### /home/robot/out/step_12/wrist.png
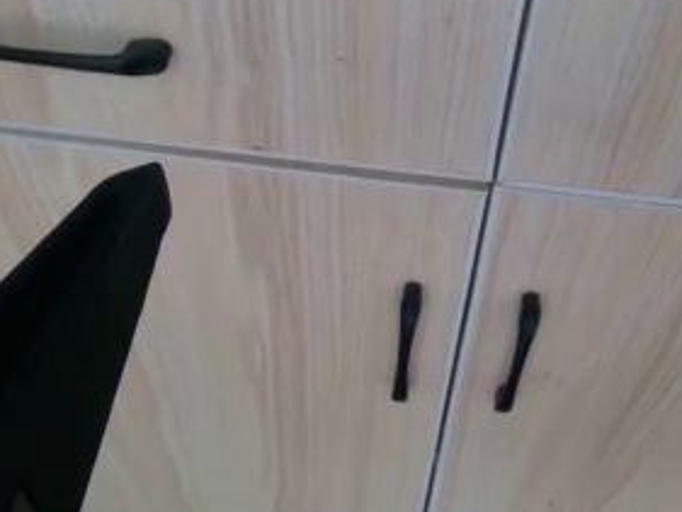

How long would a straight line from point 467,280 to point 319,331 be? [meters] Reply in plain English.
About 0.111 metres.

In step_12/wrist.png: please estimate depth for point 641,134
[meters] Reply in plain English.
I'd estimate 0.360 metres.

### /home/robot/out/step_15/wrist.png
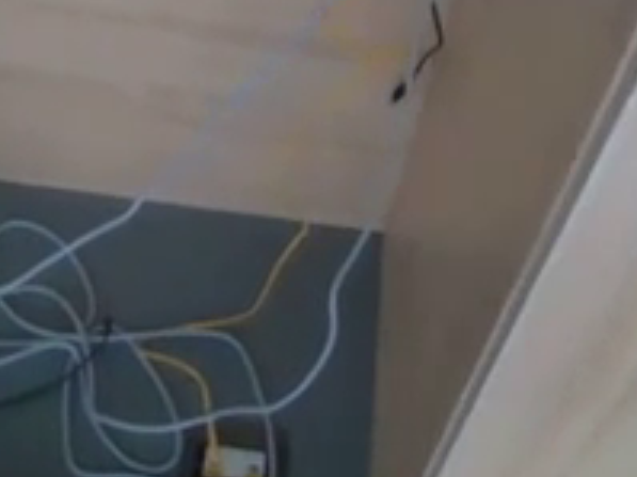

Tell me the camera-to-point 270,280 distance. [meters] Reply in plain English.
Its depth is about 1.271 metres.

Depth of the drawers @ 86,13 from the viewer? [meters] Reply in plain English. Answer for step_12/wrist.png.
Estimated at 0.360 metres.

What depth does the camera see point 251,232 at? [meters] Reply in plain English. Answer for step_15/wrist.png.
I'd estimate 1.302 metres.

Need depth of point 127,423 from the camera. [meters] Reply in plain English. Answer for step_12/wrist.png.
0.679 metres or so.

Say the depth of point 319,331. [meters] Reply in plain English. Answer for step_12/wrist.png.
Roughly 0.524 metres.

